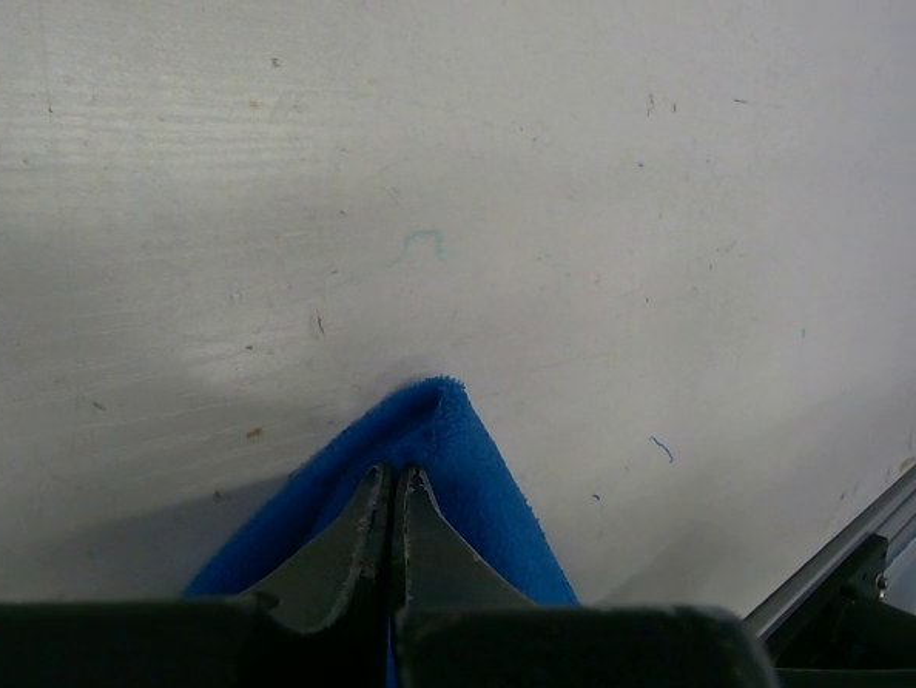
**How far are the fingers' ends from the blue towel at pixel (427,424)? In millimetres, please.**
16 mm

